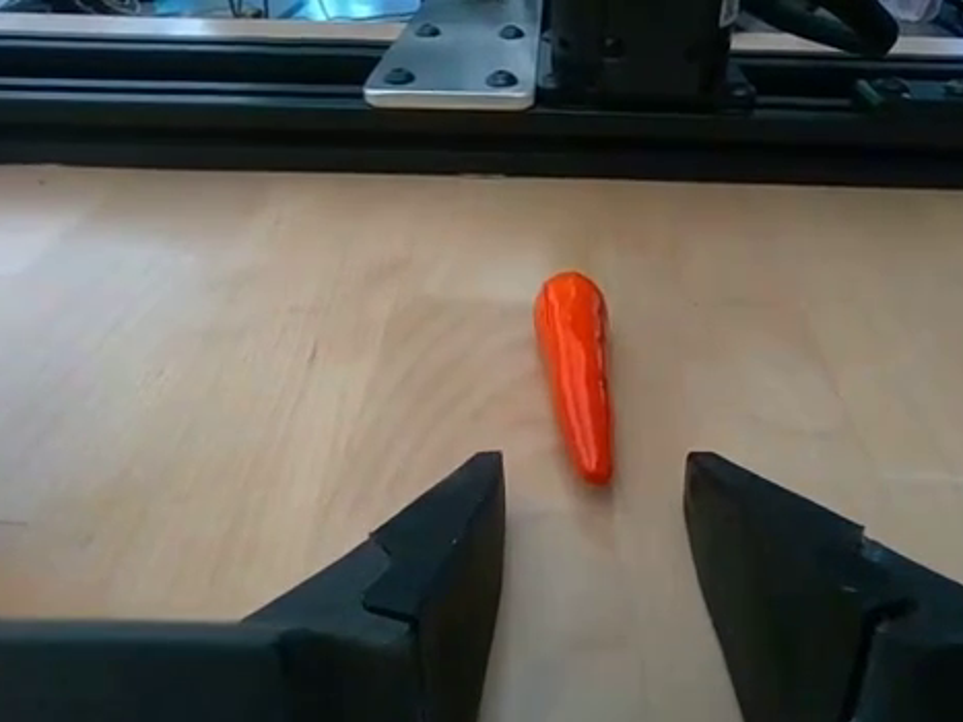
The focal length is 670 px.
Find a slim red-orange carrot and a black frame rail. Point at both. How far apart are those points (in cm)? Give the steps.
Slim red-orange carrot: pixel (576, 376), depth ≈ 12.5 cm
Black frame rail: pixel (489, 141), depth ≈ 19.7 cm
Gap in the image plane ≈ 7.3 cm
Depth gap = 19.7 - 12.5 = 7.2 cm
Straight-line distance = √(gap in the image plane² + depth gap²) = √(7.3² + 7.2²) = 10.3 cm
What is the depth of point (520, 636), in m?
0.10
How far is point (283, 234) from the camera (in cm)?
17.5
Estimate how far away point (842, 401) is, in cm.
13.8
